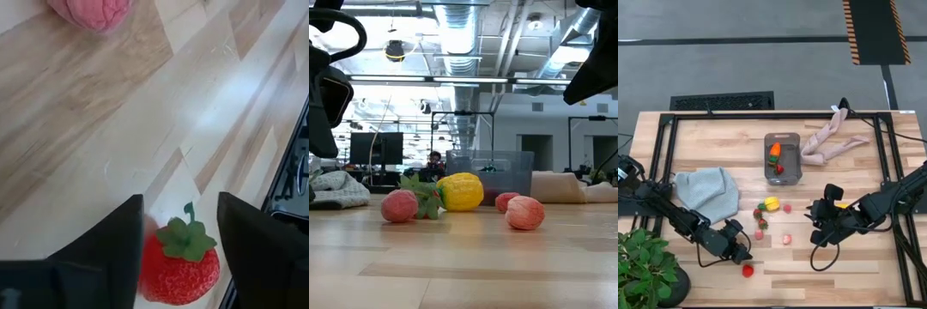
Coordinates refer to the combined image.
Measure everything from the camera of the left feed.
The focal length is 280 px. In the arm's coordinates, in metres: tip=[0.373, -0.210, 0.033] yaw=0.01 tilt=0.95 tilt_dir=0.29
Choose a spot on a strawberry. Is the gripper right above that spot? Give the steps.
Strawberry: pixel (177, 263)
Where the gripper would land: (117, 192)
Error right in the picture ≈ 0.010 m
Error up in the picture ≈ -0.030 m
Picture right, in the arm's axes = (cos(yaw), sin(yaw)) = (cos(0.01), sin(0.01)) = (1.000, 0.010)
Picture up, in the arm's axes = (-sin(yaw), cos(yaw)) = (-0.010, 1.000)
Move = error right × picture right + error up × picture up = 0.010 × (1.000, 0.010) + (-0.030) × (-0.010, 1.000) = (0.010, -0.030) m
New position = tip + move = (0.373, -0.210) + (0.010, -0.030) = (0.383, -0.240) m
Distance to move = √(0.010² + (-0.030)²) = 0.032 m
Lined up (within 0.02 m)? 0.032 ≥ 0.02, so no
